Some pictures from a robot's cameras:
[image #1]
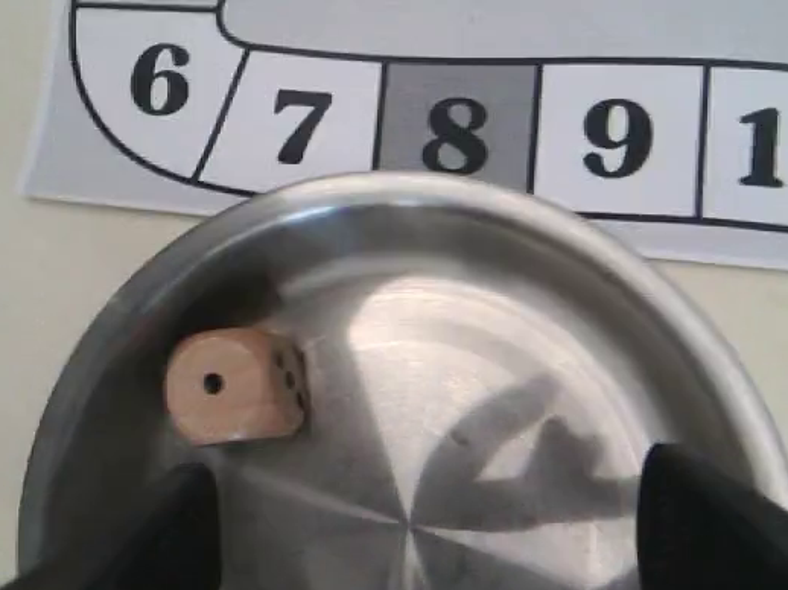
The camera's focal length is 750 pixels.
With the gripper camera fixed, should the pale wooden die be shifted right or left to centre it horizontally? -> right
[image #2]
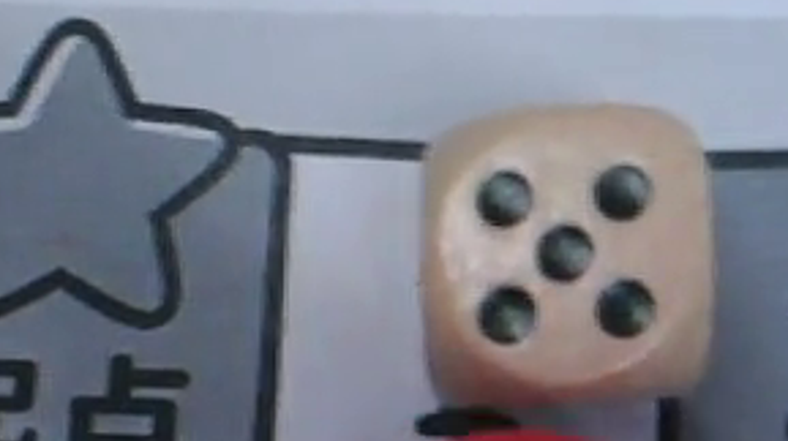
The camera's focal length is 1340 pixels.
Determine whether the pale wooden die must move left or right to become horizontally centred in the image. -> left
